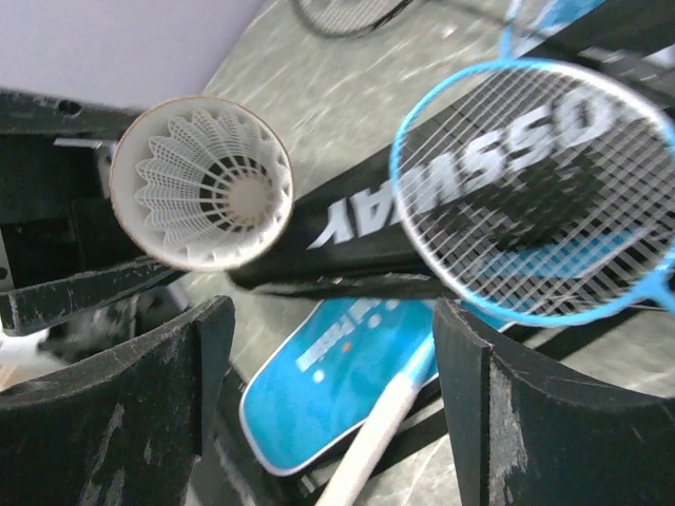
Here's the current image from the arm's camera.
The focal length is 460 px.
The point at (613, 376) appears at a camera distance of 12.7 in.
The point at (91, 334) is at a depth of 18.3 in.
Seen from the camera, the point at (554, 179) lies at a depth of 14.0 in.
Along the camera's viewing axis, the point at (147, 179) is 6.8 in out.
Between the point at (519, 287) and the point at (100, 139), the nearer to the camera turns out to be the point at (100, 139).
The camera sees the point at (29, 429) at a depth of 2.2 in.
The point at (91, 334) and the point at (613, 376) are 18.4 in apart.
